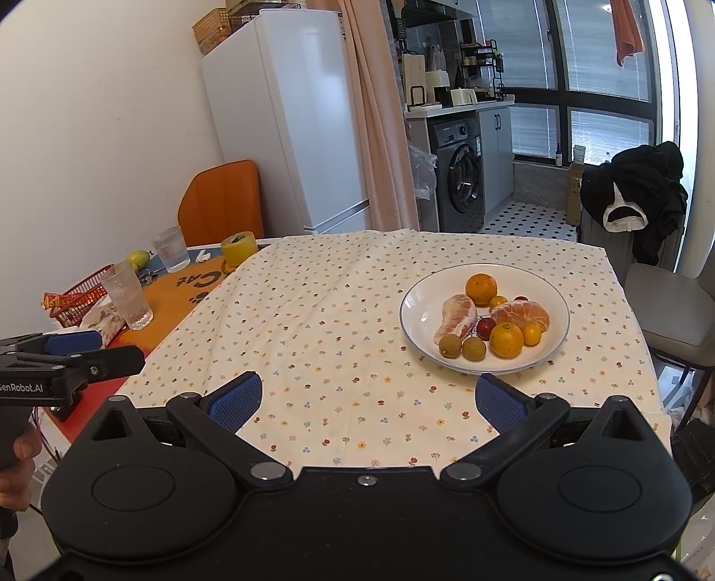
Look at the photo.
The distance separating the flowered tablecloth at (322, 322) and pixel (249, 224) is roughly 0.86 m.
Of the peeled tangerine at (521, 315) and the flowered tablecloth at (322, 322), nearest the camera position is the peeled tangerine.
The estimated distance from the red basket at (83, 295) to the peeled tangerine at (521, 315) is 0.90 m.
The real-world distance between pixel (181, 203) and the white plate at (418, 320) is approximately 1.31 m.
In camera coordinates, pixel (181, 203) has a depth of 1.27 m.
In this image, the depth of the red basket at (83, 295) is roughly 0.59 m.
